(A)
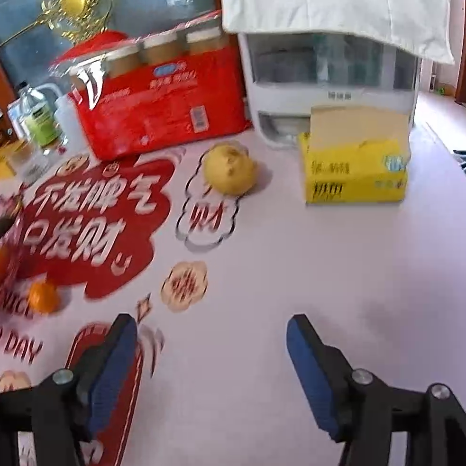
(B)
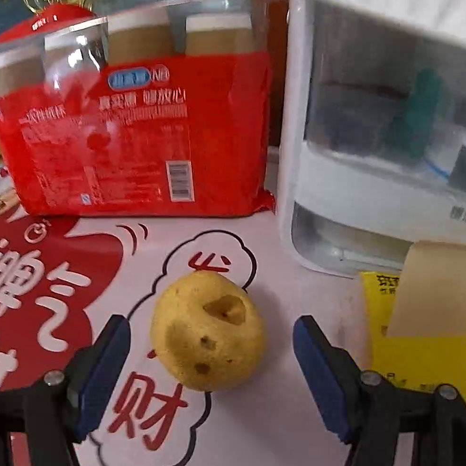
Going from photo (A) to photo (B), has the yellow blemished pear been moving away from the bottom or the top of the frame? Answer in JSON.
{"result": "the top"}
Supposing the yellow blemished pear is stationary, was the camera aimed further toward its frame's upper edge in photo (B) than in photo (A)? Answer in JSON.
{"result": "yes"}
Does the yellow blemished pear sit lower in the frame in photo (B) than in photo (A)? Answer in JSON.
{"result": "yes"}
